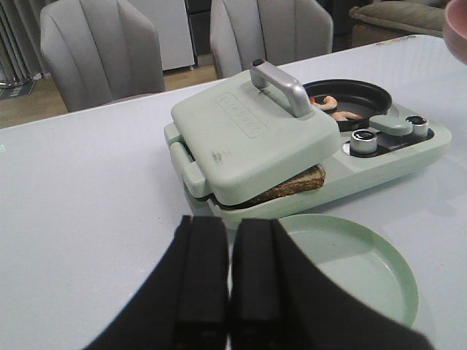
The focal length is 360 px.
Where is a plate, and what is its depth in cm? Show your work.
Location: (357, 270)
Edge pixels: (298, 214), (419, 305)
Apparent size = √((419 − 298)² + (305 − 214)²) = 151 px
Real size ≈ 15.4 cm
Depth = focal length × real size ÷ apparent size = 360 × 15.4 ÷ 151 = 36.7 cm
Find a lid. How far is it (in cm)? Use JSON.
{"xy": [252, 138], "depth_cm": 43.3}
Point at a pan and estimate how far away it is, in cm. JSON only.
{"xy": [350, 101], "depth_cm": 61.9}
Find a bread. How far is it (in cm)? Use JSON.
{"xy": [292, 186], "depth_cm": 41.2}
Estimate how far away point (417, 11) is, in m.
1.586
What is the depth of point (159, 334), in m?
0.064
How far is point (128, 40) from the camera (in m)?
1.632
